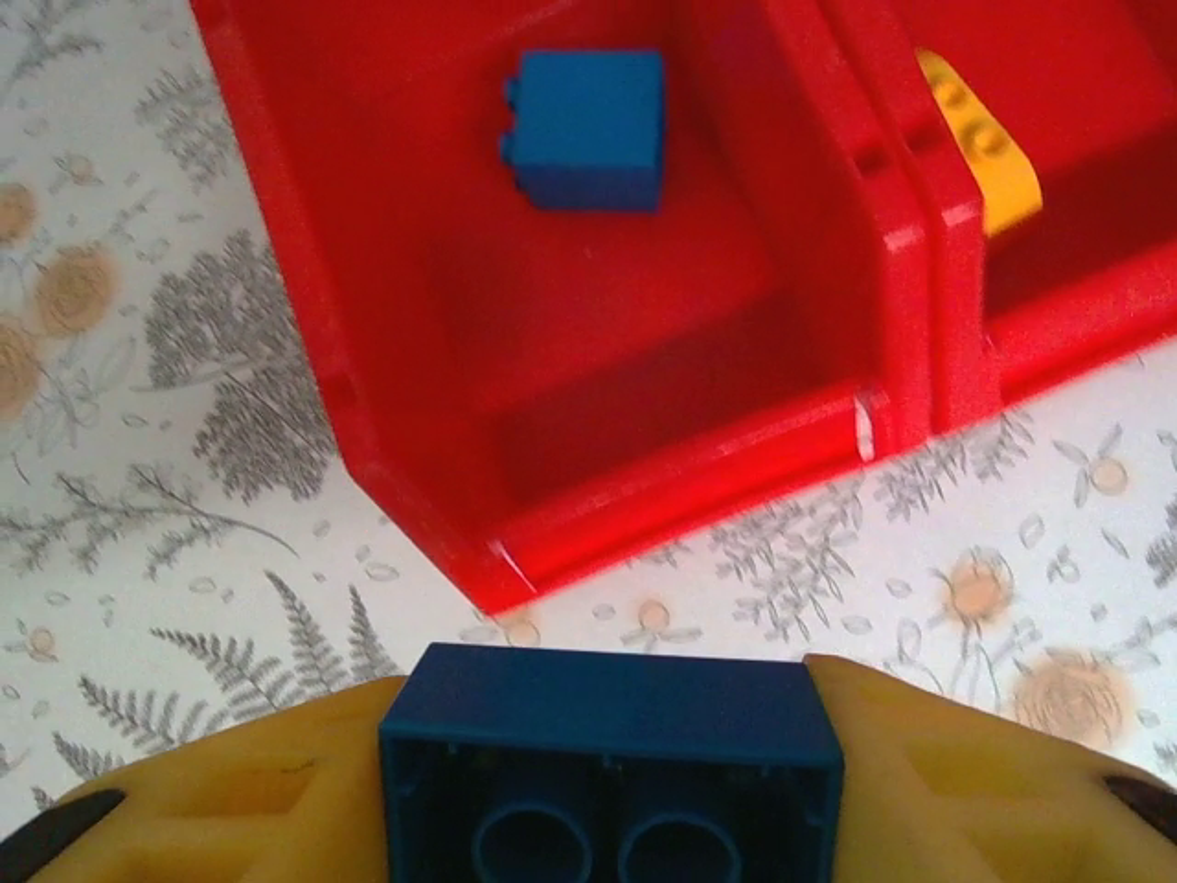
would the small blue plastic building brick at pixel (582, 148) be more than 0.7 inches across
Reply YES or NO.
YES.
Identify whichever of the blue lego at pixel (537, 764) and the small blue plastic building brick at pixel (582, 148) lies farther from the camera.
small blue plastic building brick
I want to know how far the small blue plastic building brick at pixel (582, 148) is from the blue lego at pixel (537, 764). Report lengths in inches. Roughly is fine. Just the number.
6
